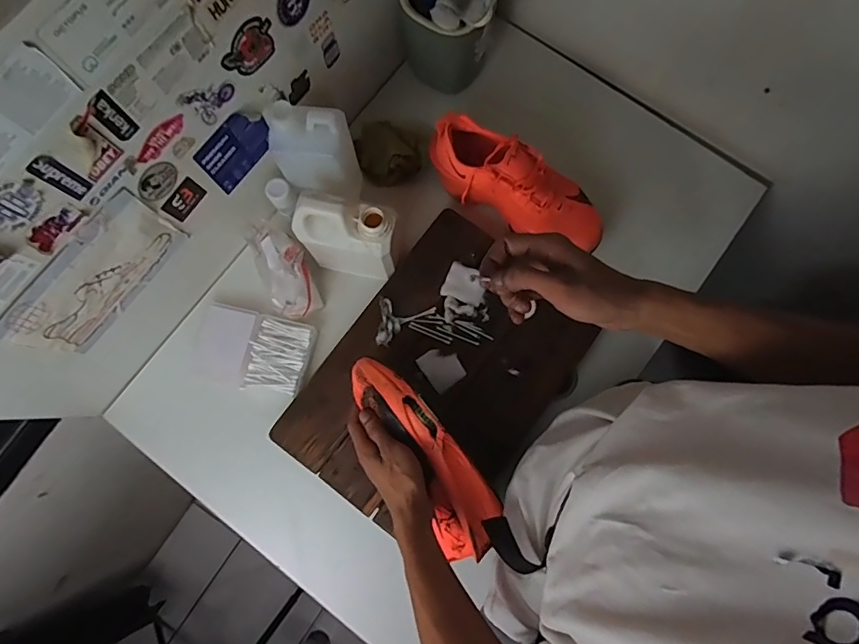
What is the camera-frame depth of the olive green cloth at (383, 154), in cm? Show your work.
Edges: (355, 153), (421, 153)
True span parallel to the image plane: about 10.2 cm
Span in pixels = 421 - 355 = 66 px
Focal length: about 490 px
Depth = focal length * true span / span in pixels = 490 * 10.2 / 66 = 75.7 cm
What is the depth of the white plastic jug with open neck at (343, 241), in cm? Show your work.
Edges: (291, 224), (391, 245)
True span parallel to the image plane: about 13.8 cm
Span in pixels = sqrt((391 - 291)^2 + (245 - 224)^2) = 102 px
Depth = focal length * true span / span in pixels = 490 * 13.8 / 102 = 66.3 cm
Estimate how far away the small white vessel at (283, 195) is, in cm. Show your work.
Edges: (267, 181), (294, 210)
True span parallel to the image plane: about 5.6 cm
Span in pixels = sqrt((294 - 267)^2 + (210 - 181)^2) = 40 px
Depth = focal length * true span / span in pixels = 490 * 5.6 / 40 = 68.6 cm
